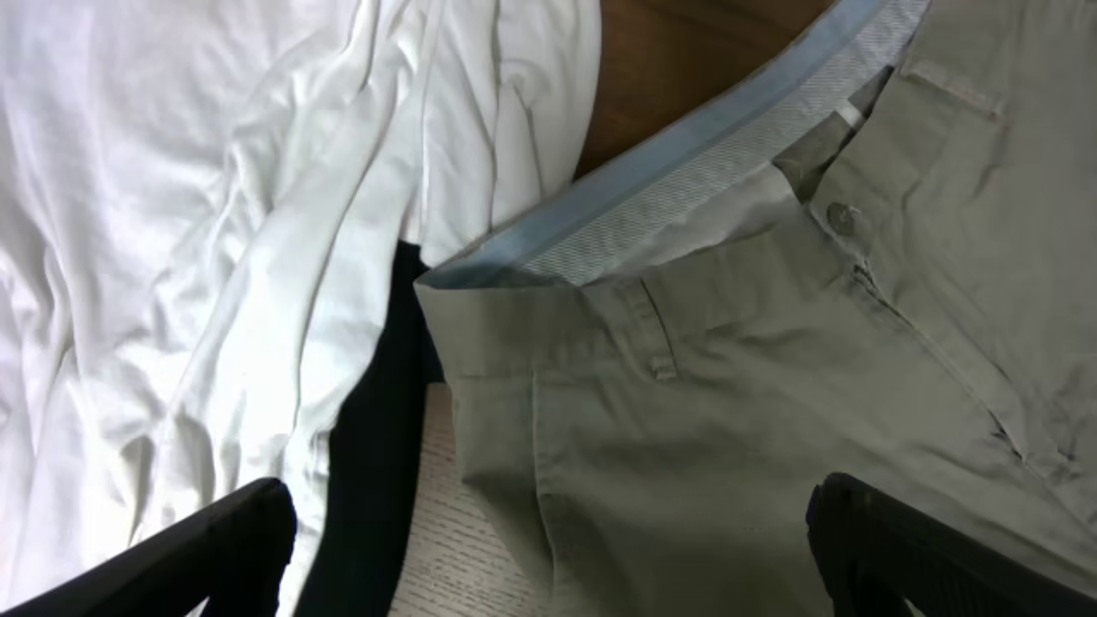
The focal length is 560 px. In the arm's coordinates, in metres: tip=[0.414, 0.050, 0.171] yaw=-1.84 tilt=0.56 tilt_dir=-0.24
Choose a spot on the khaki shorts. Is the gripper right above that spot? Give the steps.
Khaki shorts: pixel (863, 343)
Where the gripper would land: (556, 416)
Error right in the image ≈ 0.149 m
Error up in the image ≈ 0.036 m
Image right, in the arm's axes = (cos(yaw), sin(yaw)) = (cos(-1.84), sin(-1.84)) = (-0.266, -0.964)
Image up, in the arm's axes = (-sin(yaw), cos(yaw)) = (0.964, -0.266)
Move = error right × image right + error up × image up = 0.149 × (-0.266, -0.964) + 0.036 × (0.964, -0.266) = (-0.005, -0.153) m
Goal = tip + move = (0.414, 0.050) + (-0.005, -0.153) = (0.409, -0.103) m
Distance to move = √((-0.005)² + (-0.153)²) = 0.153 m
Lined up (within 0.02 m)? 0.153 ≥ 0.02, so no
